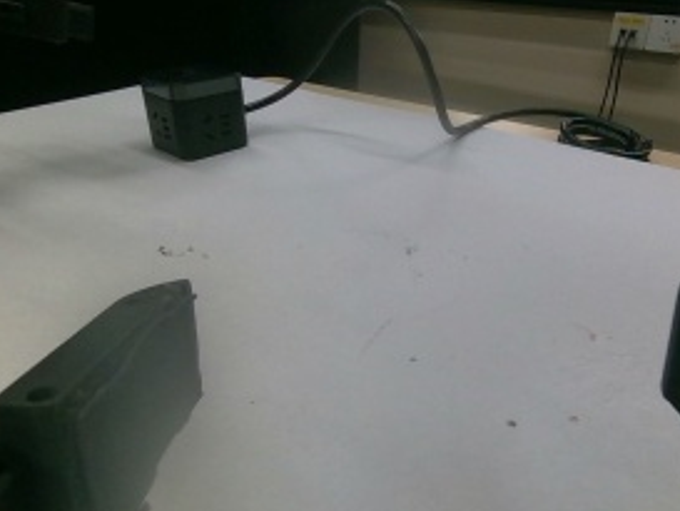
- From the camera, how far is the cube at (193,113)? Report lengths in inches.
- 15.3 in
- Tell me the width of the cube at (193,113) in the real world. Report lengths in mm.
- 71 mm
